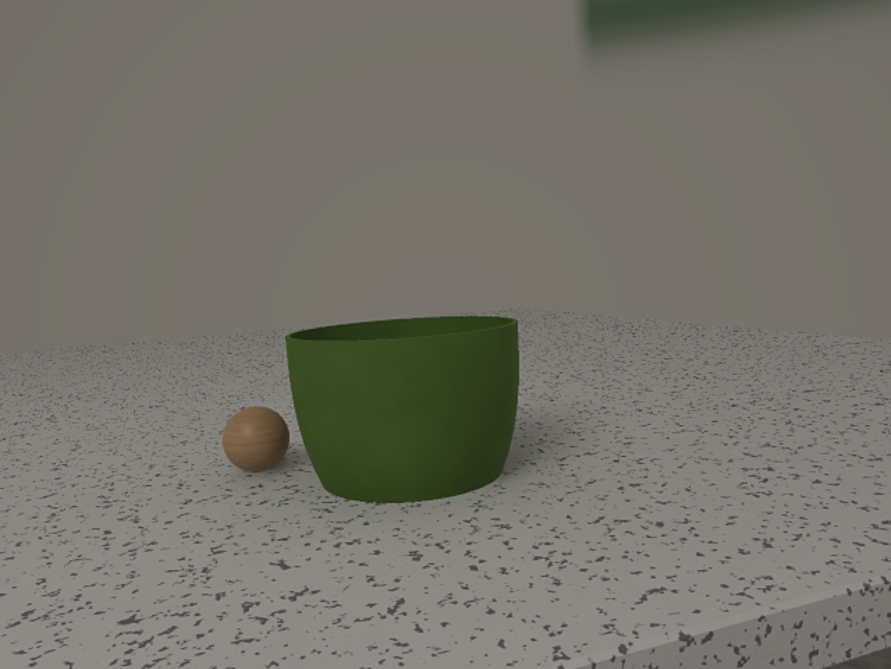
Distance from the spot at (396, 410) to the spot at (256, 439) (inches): 5
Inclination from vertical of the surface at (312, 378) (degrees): 2
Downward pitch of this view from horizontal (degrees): 6
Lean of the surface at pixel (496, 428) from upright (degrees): 11
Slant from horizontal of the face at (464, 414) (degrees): 83
